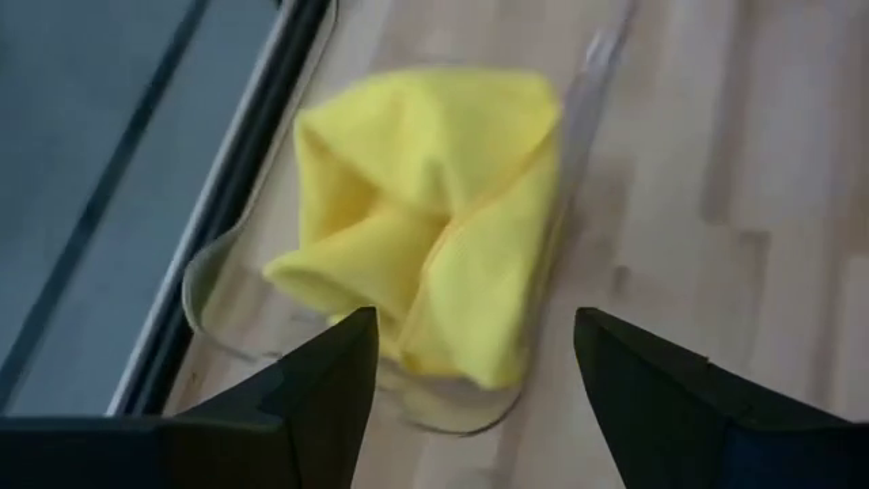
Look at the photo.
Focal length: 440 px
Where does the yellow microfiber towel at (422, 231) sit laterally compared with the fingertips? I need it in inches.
My estimate is 0.7in to the left.
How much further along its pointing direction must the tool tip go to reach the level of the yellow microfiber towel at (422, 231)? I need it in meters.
About 0.125m along the axis.
